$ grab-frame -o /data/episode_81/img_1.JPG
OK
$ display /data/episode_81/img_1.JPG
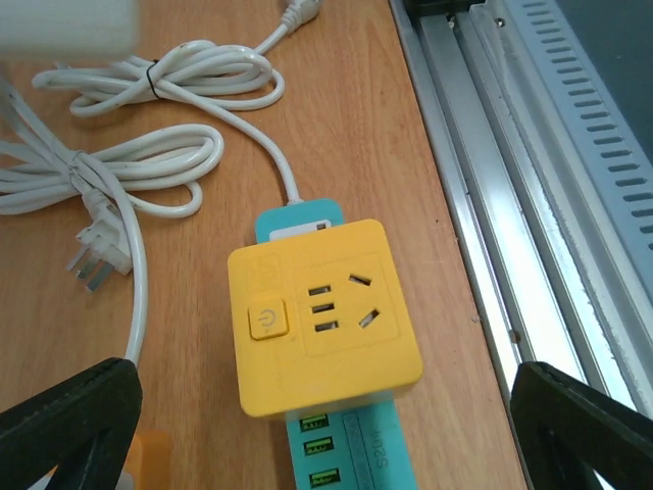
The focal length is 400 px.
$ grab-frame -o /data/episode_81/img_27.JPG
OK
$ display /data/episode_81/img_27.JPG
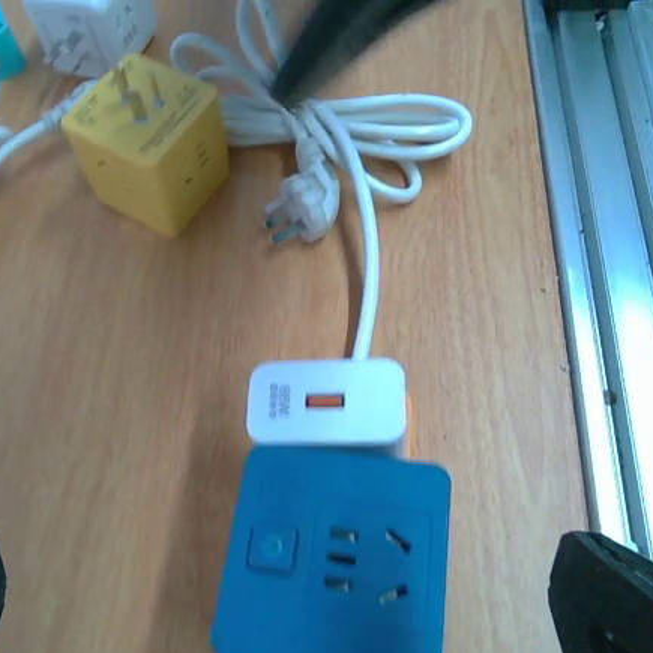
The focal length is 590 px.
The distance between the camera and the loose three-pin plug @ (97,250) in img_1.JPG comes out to 22 cm.
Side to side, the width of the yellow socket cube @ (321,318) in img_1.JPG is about 6 cm.
